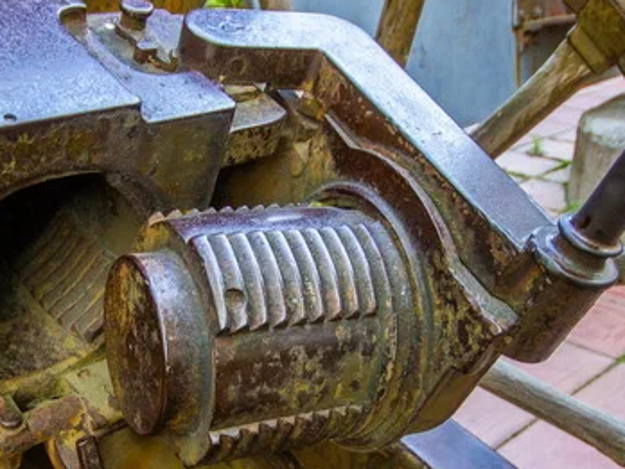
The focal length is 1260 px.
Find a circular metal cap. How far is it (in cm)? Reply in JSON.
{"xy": [157, 342], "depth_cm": 94.2}
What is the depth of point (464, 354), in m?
0.97
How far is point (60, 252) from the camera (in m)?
1.31
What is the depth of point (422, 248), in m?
1.01
